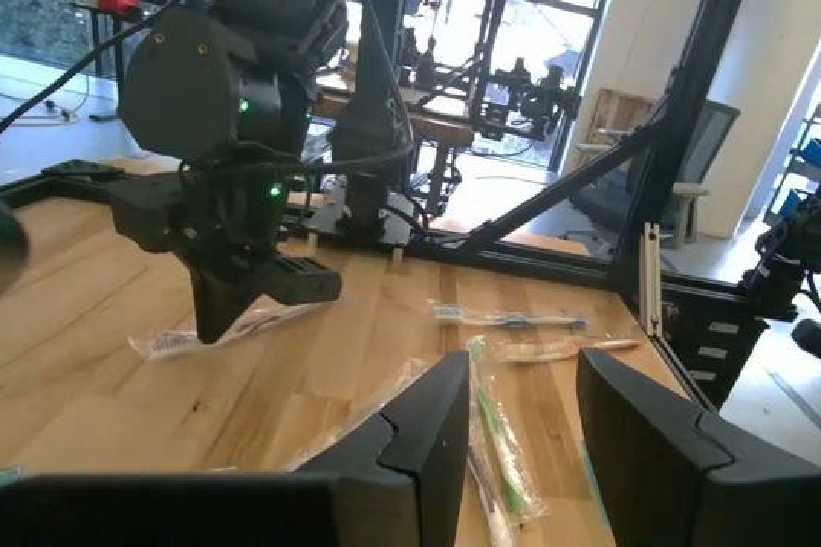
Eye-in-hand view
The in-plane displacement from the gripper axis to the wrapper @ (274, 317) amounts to 204 millimeters left and 135 millimeters down.
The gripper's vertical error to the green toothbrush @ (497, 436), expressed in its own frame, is 185 millimeters down.
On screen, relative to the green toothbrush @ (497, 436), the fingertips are higher.
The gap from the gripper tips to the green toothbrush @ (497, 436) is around 282 millimeters.
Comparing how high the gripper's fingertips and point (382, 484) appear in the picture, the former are higher.
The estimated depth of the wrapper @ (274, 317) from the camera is 457 millimeters.
